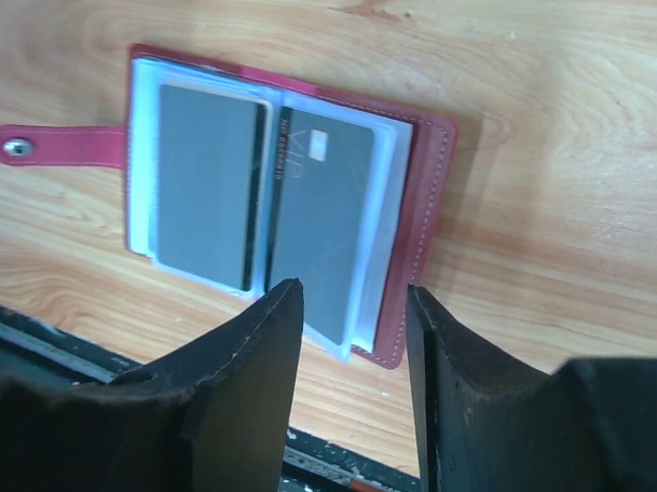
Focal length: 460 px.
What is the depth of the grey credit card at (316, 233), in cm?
19.4
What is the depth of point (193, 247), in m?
0.218
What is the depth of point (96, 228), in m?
0.253
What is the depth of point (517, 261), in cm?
17.9
